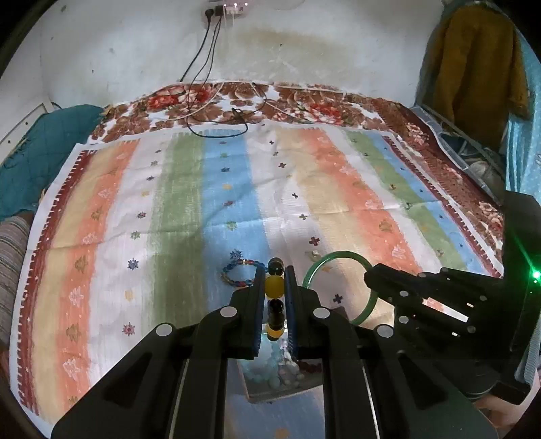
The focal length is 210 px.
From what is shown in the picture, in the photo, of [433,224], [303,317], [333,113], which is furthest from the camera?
[333,113]

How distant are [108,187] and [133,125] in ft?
1.099

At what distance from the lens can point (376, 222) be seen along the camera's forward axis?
0.428 metres

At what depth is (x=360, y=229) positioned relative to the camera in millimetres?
408

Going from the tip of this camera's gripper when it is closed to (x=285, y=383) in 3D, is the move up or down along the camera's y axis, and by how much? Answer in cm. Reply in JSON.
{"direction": "down", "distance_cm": 17.9}

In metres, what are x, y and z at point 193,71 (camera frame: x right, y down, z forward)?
(-0.342, -0.646, 0.663)

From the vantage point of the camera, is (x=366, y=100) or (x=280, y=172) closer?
(x=280, y=172)

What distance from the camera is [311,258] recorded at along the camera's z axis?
349 mm

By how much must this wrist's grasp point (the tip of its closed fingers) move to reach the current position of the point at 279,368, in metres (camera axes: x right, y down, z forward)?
(0.008, 0.161, 0.099)

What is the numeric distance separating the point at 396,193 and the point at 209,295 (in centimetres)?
54.0

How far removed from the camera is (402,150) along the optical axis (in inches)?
29.22

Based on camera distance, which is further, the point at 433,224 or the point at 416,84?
the point at 416,84

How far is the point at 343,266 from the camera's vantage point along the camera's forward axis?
346mm

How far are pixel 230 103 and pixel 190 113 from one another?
0.524ft

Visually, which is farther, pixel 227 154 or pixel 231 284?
pixel 227 154

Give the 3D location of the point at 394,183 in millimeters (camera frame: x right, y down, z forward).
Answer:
(365, -121, 551)

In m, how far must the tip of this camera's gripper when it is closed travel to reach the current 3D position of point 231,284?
0.197

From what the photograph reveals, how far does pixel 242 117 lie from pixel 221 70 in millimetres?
302

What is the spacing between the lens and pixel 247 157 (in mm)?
514

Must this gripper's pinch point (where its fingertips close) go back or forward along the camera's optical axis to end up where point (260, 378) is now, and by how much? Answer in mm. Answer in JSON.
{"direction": "forward", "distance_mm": 87}

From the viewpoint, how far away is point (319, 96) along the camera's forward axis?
2.624 feet

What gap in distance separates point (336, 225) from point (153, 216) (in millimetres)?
367

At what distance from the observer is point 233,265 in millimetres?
327

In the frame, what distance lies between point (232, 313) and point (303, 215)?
1.133ft

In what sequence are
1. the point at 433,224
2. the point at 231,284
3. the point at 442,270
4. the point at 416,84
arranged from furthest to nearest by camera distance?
the point at 416,84, the point at 433,224, the point at 231,284, the point at 442,270

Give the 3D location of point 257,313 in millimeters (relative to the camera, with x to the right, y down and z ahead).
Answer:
(-7, 38, 80)

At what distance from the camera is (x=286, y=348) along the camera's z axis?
25.0cm
